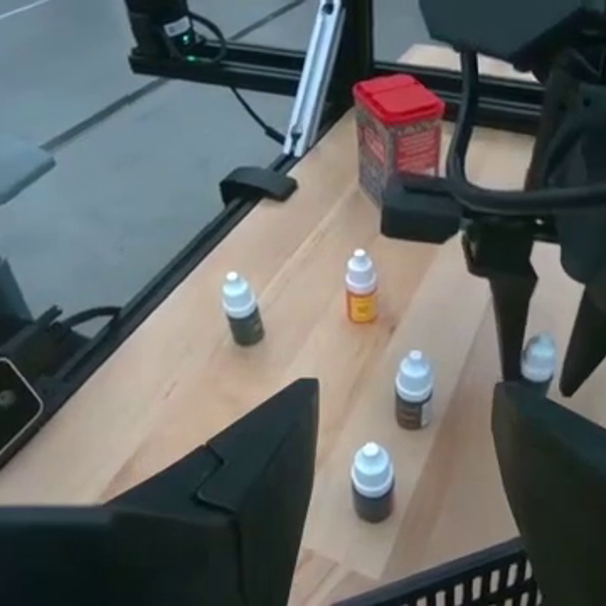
<question>How far is the red-capped spice tin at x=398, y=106 from me, looking through this camera? (in inches)</question>
<answer>I'd estimate 14.4 inches.</answer>
